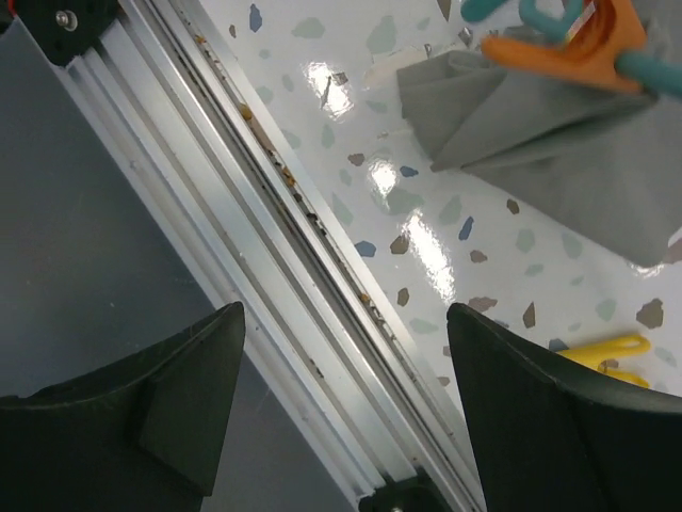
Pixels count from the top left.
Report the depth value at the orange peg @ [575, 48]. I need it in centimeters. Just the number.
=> 12.4
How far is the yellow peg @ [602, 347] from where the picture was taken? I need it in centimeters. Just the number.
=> 26.3
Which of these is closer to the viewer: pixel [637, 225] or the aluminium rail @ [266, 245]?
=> pixel [637, 225]
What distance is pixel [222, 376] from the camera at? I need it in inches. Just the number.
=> 4.8
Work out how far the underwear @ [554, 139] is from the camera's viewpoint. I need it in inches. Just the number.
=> 8.9
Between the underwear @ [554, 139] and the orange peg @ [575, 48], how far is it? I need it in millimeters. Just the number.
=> 112
